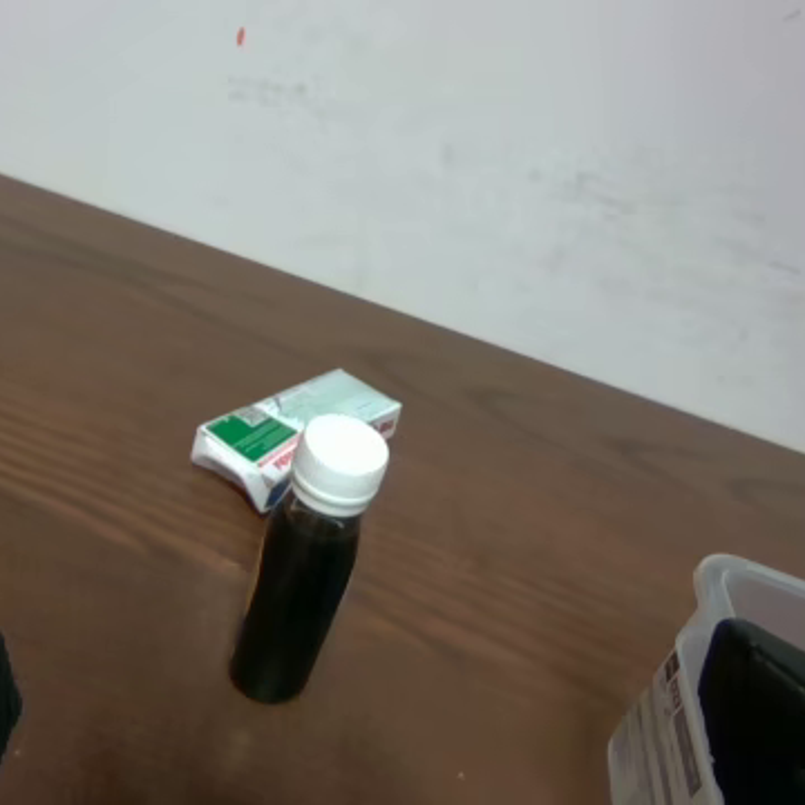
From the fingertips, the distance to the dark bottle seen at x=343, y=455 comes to 13.8 centimetres.
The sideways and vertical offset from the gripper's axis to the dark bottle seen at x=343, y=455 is 0.1 centimetres right and 4.4 centimetres down.
